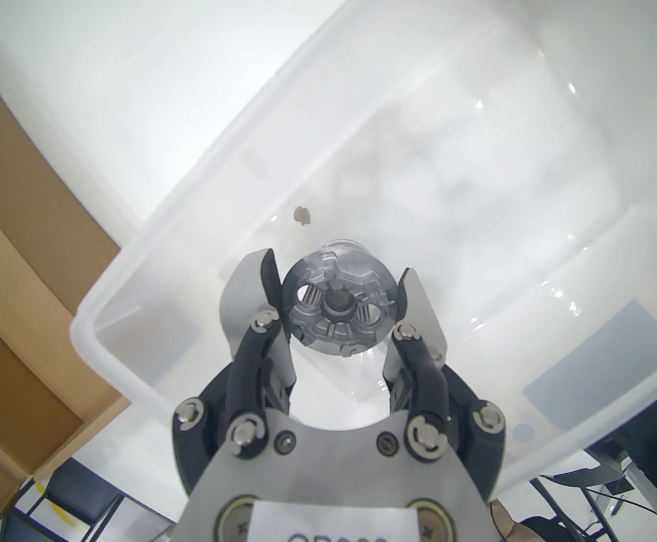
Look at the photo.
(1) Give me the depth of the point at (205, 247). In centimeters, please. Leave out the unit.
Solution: 18.2
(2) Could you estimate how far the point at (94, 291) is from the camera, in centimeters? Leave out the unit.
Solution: 14.4
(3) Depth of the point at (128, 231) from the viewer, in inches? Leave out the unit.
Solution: 7.1
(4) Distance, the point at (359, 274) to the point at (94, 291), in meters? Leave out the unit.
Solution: 0.160
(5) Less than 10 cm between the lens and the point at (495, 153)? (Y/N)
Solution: N.
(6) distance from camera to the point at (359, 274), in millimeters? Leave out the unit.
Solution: 113
